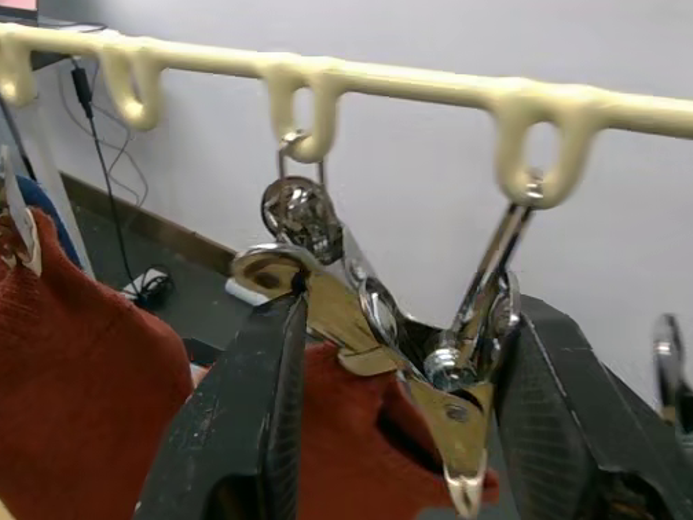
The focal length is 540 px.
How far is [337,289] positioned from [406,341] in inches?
0.61

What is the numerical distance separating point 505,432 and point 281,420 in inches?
1.51

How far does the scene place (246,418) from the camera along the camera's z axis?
6.5cm

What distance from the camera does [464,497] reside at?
0.117 m

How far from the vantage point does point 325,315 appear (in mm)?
104

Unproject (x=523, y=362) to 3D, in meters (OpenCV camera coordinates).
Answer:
(0.026, 0.015, 0.081)

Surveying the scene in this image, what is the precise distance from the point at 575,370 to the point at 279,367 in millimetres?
40

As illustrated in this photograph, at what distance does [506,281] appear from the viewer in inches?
3.52

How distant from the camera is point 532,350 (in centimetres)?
7.8

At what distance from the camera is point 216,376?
0.239 feet

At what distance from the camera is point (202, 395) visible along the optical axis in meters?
0.070

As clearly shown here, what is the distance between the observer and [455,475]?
0.115m

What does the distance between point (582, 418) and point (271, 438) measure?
37 millimetres

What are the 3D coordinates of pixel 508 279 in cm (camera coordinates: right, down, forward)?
(2.7, 0.3, 8.9)

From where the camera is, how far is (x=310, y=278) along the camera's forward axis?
9.6 centimetres

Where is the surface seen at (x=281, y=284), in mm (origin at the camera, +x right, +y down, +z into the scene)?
(-12, 4, 96)

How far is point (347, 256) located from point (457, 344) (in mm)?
25

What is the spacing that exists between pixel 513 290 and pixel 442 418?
0.097ft
